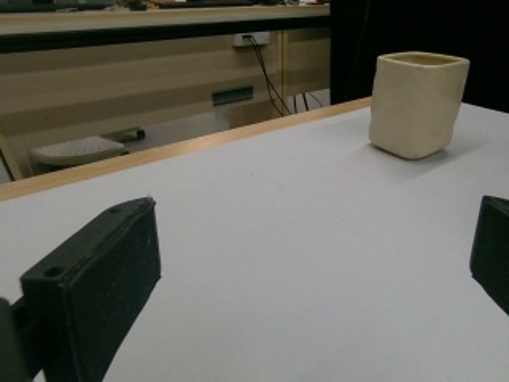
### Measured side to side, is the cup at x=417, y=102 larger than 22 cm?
No.

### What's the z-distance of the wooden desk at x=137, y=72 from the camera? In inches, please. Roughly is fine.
52 in.

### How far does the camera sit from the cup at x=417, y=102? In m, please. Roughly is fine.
0.37 m.

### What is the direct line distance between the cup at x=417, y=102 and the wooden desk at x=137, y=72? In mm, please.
1216 mm.

